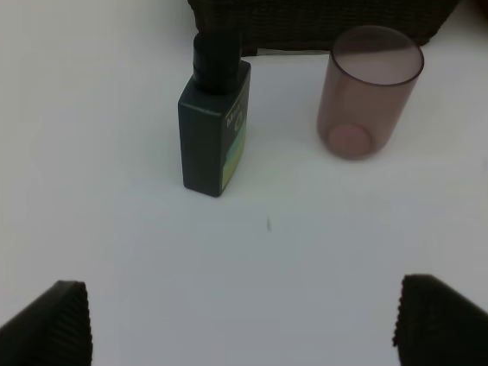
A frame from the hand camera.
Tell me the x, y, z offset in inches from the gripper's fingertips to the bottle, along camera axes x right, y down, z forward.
(-0.5, -3.0, 8.8)
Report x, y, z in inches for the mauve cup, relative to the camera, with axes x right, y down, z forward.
(4.5, -3.2, 16.3)
